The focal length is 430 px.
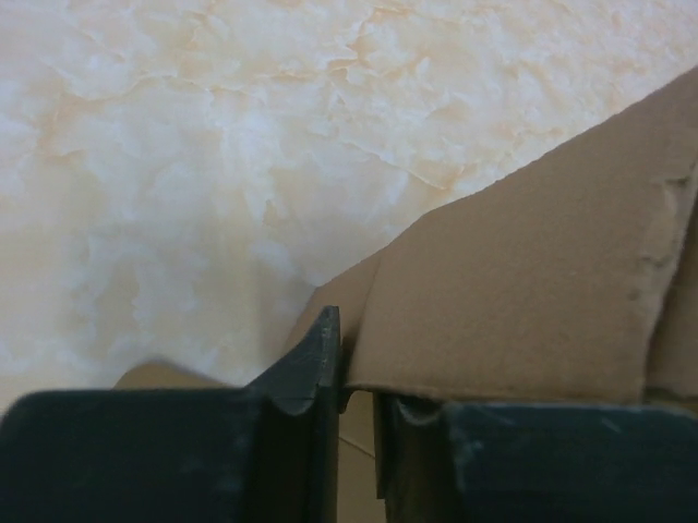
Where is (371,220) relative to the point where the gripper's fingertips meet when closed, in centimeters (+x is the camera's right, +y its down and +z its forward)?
(0.9, -4.3, 9.2)

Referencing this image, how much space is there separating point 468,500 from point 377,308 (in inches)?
3.54

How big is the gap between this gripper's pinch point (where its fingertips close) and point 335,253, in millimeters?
83

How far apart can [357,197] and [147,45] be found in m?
0.131

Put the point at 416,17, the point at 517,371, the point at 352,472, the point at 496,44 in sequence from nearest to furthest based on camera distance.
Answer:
the point at 517,371, the point at 352,472, the point at 416,17, the point at 496,44

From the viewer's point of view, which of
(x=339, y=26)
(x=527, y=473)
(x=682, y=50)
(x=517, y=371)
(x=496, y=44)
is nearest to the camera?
(x=527, y=473)

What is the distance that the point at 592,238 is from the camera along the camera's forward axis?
0.066m

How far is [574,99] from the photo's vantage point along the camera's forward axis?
0.350 meters

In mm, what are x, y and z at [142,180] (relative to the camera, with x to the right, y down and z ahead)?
(-98, -38, 196)

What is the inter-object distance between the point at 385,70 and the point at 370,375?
0.756ft

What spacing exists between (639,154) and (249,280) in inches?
6.73

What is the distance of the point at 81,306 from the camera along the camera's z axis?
0.174 m

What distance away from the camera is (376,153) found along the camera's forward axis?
0.254 m

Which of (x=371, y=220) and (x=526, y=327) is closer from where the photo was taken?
(x=526, y=327)

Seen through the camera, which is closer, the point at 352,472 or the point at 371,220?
the point at 352,472

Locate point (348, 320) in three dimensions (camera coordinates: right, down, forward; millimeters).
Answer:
(-2, 20, 144)

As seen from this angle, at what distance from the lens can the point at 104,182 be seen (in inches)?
7.43

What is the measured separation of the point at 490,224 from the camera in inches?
3.75

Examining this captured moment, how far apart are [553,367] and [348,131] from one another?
0.698 feet

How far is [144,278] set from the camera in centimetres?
18.7

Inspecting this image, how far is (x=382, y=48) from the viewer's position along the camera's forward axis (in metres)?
0.275

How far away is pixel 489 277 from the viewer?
0.084 metres

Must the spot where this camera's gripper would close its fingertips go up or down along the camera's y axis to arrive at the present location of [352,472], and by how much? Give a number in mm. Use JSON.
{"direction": "down", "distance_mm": 82}

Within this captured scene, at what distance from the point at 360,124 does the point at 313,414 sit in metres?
0.218

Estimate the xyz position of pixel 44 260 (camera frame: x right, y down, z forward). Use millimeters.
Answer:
(-127, -1, 173)

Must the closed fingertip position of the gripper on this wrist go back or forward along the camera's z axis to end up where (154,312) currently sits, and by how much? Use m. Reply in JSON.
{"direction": "forward", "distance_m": 0.036}

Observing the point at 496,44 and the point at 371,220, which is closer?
the point at 371,220
